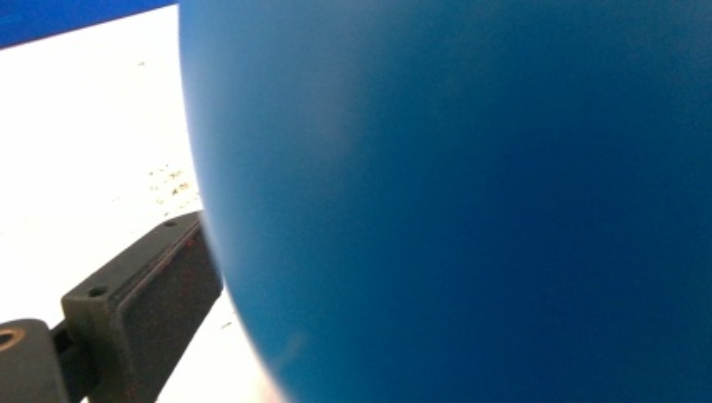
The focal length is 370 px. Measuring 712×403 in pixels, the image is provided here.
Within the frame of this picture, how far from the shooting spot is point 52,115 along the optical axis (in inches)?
9.48

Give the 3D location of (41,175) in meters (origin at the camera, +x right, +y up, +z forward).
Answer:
(-0.182, 0.015, 0.210)

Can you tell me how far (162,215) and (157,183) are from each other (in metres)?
0.02

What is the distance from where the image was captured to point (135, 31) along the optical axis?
309 mm

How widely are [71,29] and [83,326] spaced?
347 mm

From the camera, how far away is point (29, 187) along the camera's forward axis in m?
0.20

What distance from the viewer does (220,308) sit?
0.17m

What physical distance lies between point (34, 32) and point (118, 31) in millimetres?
61

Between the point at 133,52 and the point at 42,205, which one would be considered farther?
the point at 133,52

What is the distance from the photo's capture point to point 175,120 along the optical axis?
0.24 m

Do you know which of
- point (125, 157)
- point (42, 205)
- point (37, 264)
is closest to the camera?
point (37, 264)

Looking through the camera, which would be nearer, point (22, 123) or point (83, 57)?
point (22, 123)

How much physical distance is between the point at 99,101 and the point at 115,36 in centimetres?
8.9

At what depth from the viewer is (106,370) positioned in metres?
0.07

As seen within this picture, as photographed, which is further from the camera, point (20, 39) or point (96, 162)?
point (20, 39)

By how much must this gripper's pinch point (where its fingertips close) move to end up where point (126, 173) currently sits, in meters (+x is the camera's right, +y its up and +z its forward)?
(-0.144, 0.023, 0.102)

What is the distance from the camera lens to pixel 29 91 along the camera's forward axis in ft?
0.83

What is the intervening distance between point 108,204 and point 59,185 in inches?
1.35

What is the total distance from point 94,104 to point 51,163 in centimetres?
5.5

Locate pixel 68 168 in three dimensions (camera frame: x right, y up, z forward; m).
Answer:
(-0.170, 0.019, 0.214)

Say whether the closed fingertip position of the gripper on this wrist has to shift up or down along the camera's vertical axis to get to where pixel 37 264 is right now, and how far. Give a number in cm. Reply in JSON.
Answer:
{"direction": "down", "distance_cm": 2.4}

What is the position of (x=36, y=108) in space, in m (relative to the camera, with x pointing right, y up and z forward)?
(-0.215, 0.063, 0.244)

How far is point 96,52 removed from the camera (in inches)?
11.27

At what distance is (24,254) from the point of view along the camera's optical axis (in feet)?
0.59

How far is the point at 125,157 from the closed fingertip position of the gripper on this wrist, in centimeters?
18.8

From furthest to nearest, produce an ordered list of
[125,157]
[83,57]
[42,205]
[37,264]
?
[83,57] > [125,157] > [42,205] > [37,264]
